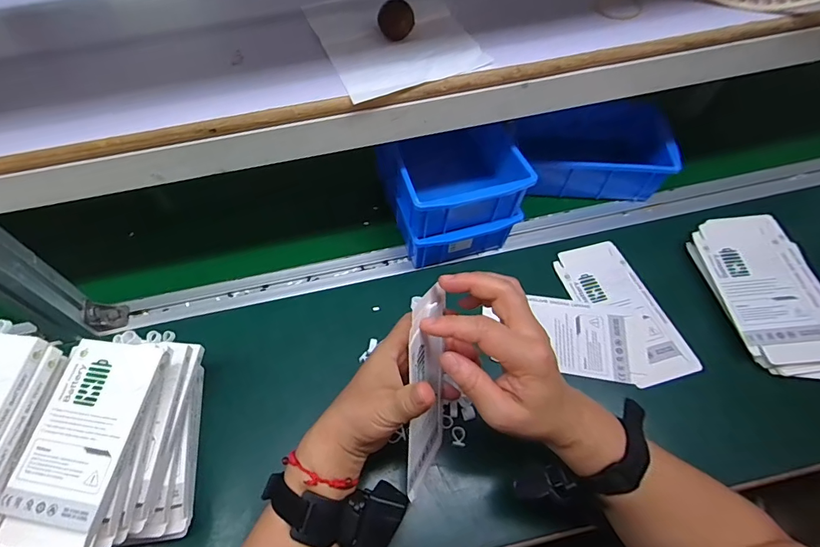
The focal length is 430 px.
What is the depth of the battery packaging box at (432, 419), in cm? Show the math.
Opposite edges: (417, 298), (413, 500)
Real span ≈ 16.4 cm
Apparent span = sqrt((417 - 413)^2 + (500 - 298)^2) = 202 px
Distance from the camera = focal length * real span / apparent span = 430 * 16.4 / 202 = 34.9 cm
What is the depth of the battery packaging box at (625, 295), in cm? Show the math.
Opposite edges: (576, 248), (672, 379)
Real span ≈ 18.6 cm
Apparent span = sqrt((672 - 576)^2 + (379 - 248)^2) = 162 px
Distance from the camera = focal length * real span / apparent span = 430 * 18.6 / 162 = 49.4 cm
